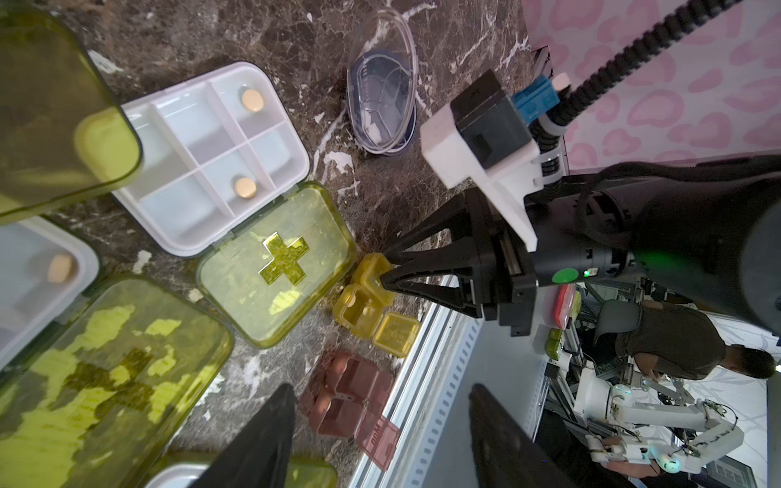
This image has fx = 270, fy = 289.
- Relative move from jaws to the white tray located at [210, 143], in m?
- 0.088 m to the left, 0.068 m up, 0.085 m forward.
- distance left right from fingers to the yellow box located at [375, 265], in m?
- 0.005 m to the left.
- Along the approach axis only, how far from the fingertips to the yellow box located at [375, 265], in m?
- Roughly 0.126 m.
